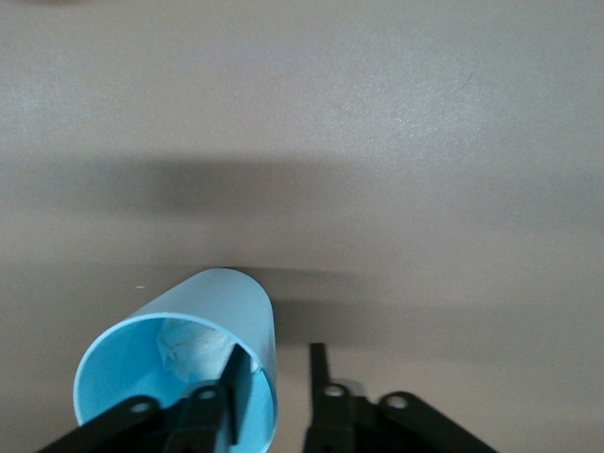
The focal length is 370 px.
- Looking at this photo, is the spot at (289, 419) or the spot at (424, 203) farther from where the picture was taken?
= spot at (289, 419)
- Looking at this photo, is the spot at (323, 110) or the spot at (250, 376) farther from where the picture was taken?
= spot at (323, 110)
- The spot at (168, 217) is how far from the camera? Report lengths in millimeters.
= 202
- Let me know whether the spot at (589, 42) is farther from the camera than 300 millimeters.
= No
- Are the camera and the spot at (136, 25) separated by more than 400 millimeters?
= No
- Based on this photo, what's the distance between the spot at (323, 110) and the spot at (250, 376)? Report lengths in millimeters.
= 132
